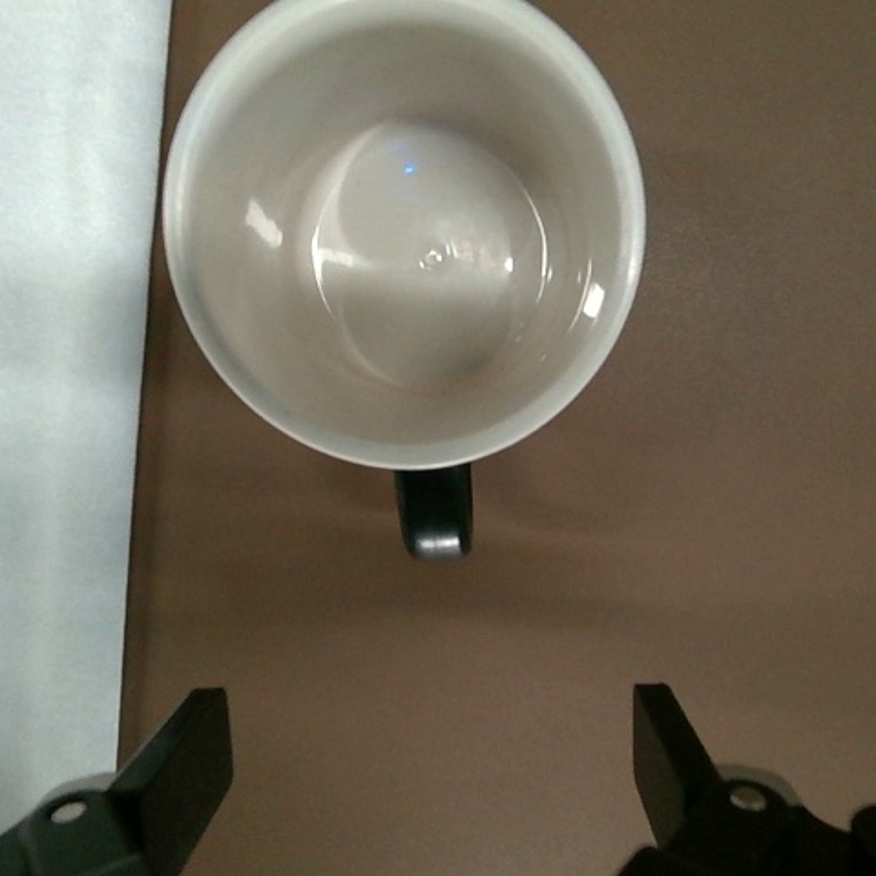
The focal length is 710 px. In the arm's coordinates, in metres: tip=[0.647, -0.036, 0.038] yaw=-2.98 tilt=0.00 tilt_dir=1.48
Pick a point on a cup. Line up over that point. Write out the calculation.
Cup: pixel (404, 199)
Going straight down, the gripper lands at: (444, 593)
Error right in the picture: about -0.007 m
Error up in the picture: about 0.119 m
Picture right, in the arm's axes = (cos(yaw), sin(yaw)) = (cos(-2.98), sin(-2.98)) = (-0.987, -0.161)
Picture up, in the arm's axes = (-sin(yaw), cos(yaw)) = (0.161, -0.987)
Move = error right * picture right + error up * picture up = -0.007 * (-0.987, -0.161) + 0.119 * (0.161, -0.987) = (0.026, -0.116) m
New position = tip + move = (0.647, -0.036) + (0.026, -0.116) = (0.673, -0.152) m
Length of the move = sqrt(0.026^2 + (-0.116)^2) = 0.119 m
Lined up before moving (within 0.02 m)? 0.119 >= 0.02, so no
